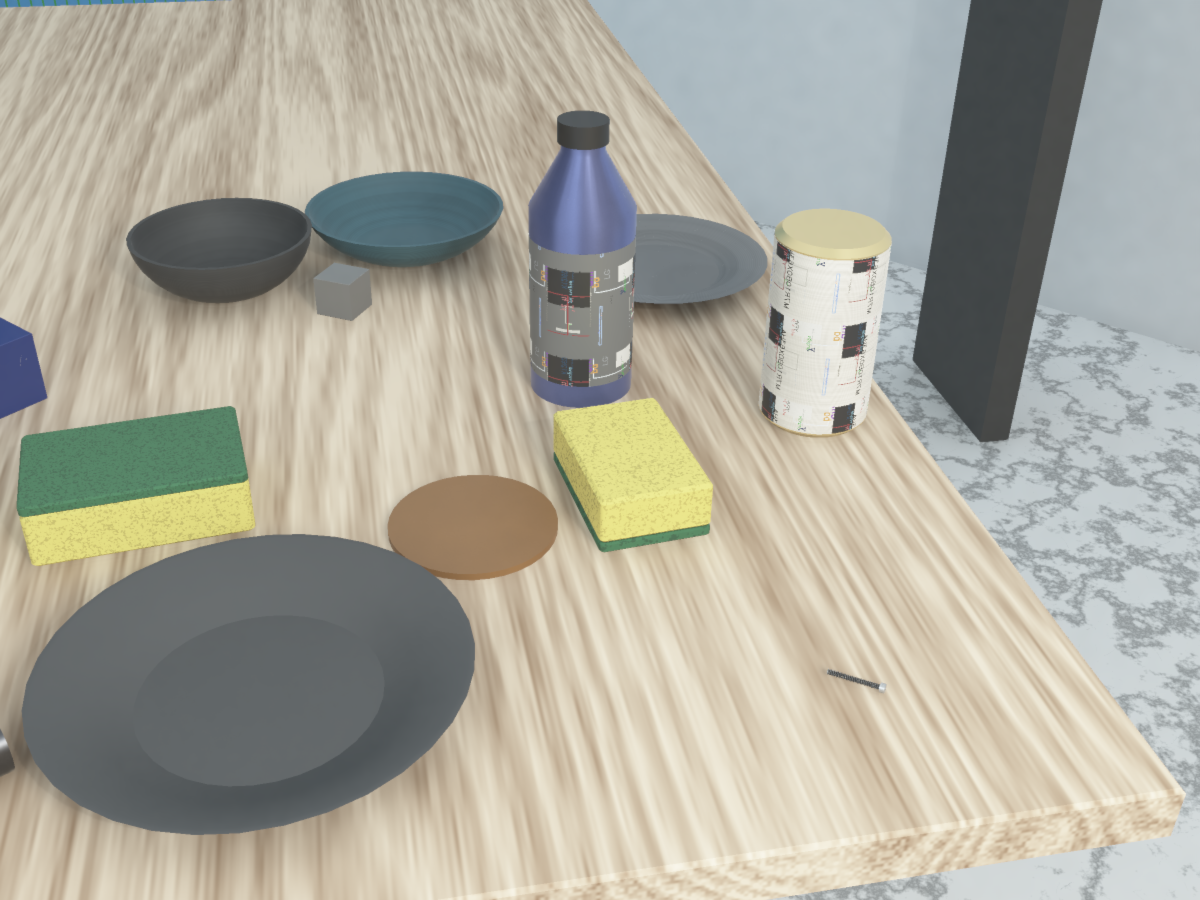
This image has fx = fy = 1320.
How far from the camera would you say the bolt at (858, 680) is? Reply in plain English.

I'd say 0.607 metres.

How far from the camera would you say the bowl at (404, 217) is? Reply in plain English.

I'd say 1.046 metres.

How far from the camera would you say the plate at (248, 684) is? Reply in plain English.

I'd say 0.597 metres.

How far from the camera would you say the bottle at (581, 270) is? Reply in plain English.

I'd say 0.765 metres.

